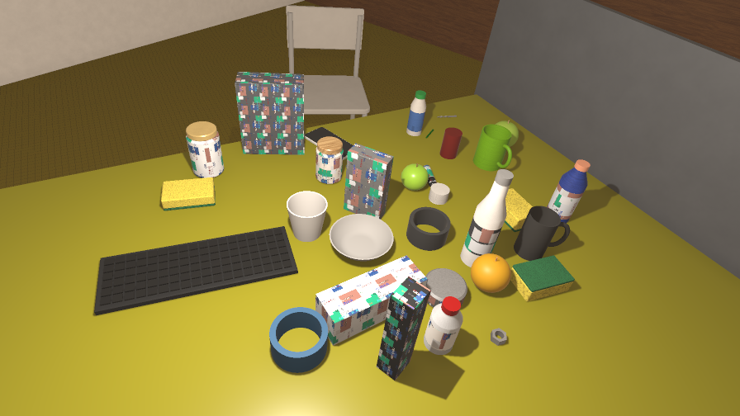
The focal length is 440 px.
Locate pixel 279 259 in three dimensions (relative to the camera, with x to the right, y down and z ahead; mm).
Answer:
(-182, 104, 879)

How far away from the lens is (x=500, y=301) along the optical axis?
34.36 inches

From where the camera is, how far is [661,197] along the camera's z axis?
3.567ft

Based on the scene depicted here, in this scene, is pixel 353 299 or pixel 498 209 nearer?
pixel 353 299

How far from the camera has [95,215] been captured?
0.947 meters

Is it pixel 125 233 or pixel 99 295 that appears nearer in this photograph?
pixel 99 295

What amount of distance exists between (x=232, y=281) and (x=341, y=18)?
1.962m

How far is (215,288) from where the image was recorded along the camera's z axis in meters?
0.823

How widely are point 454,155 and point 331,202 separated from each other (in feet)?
1.318

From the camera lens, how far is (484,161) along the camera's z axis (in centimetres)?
119.7

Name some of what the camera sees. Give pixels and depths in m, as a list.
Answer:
- nut [496,339]: 0.790 m
- can [445,286]: 0.845 m
- cylinder [451,143]: 1.201 m
- box [367,181]: 0.952 m

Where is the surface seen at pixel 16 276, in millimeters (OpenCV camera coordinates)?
(-656, 128, 810)

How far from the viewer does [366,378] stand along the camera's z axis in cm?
72.6

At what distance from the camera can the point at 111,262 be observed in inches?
32.88

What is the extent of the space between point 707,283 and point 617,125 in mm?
431

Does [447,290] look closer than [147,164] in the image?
Yes

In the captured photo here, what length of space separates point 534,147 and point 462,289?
67.7 centimetres

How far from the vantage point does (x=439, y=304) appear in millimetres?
739
